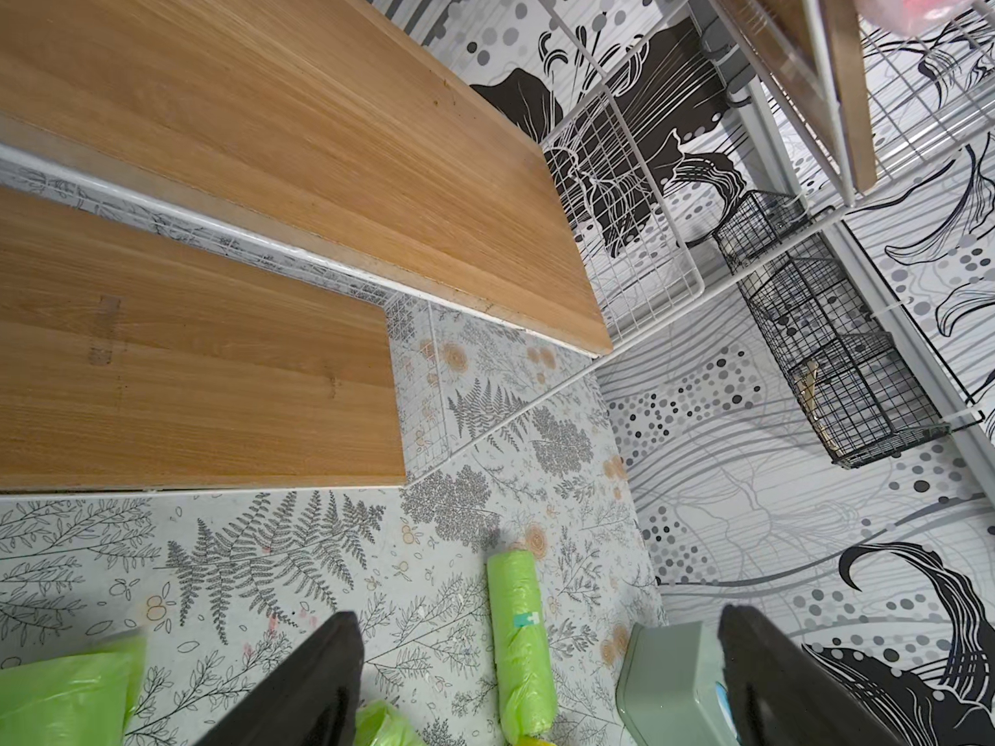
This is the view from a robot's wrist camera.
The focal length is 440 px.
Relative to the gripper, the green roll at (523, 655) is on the left.
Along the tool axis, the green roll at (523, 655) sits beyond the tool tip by 7.5in.
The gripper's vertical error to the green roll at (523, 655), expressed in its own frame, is 12.1in down.
